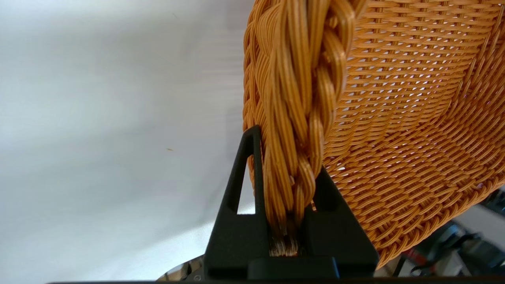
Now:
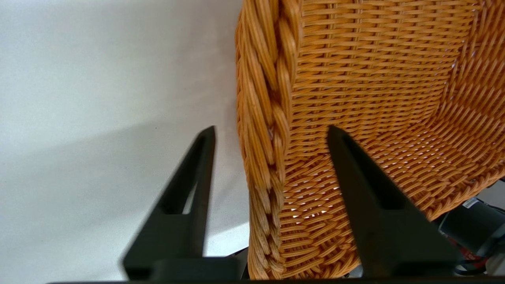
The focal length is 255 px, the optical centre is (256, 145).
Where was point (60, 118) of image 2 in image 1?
[39, 125]
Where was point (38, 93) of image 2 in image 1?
[21, 103]
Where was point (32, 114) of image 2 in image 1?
[13, 121]
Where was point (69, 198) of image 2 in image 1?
[42, 197]
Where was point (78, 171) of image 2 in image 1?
[52, 173]
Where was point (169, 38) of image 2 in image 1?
[137, 61]
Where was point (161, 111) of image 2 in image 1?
[130, 121]
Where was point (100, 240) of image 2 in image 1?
[70, 239]
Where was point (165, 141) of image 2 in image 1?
[132, 147]
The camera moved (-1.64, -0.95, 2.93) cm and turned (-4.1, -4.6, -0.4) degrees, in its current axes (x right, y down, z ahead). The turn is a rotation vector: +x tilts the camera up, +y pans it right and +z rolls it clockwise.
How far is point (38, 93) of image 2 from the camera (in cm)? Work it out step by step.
In image 1: (21, 103)
Lens distortion: small
Without the rotation = (21, 103) rotated by (4.1, 4.6, 0.4) degrees = (54, 86)
Disparity in x = 54 − 38 = 16 px
Pixels from centre = 54 − 256 = -202 px
Depth = (focal length × move right − pixels from centre × move ahead) / disparity = (255 × (-1.64) − (-202) × 2.93) / 16 = (-418.2 − (-591.86)) / 16 = 173.66 / 16 = 10.9 cm
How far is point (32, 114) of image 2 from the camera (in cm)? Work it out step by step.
In image 1: (13, 121)
Lens distortion: small
Without the rotation = (13, 121) rotated by (4.1, 4.6, 0.4) degrees = (48, 103)
Disparity in x = 48 − 32 = 16 px
Pixels from centre = 48 − 256 = -208 px
Depth = (focal length × move right − pixels from centre × move ahead) / disparity = (255 × (-1.64) − (-208) × 2.93) / 16 = (-418.2 − (-609.44)) / 16 = 191.24 / 16 = 12.0 cm
